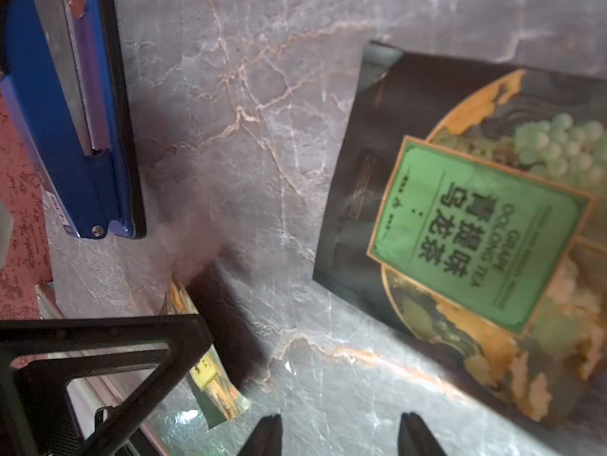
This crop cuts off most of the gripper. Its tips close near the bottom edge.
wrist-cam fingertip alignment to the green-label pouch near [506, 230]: right: 4 cm, then up: 5 cm
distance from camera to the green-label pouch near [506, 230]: 8 cm
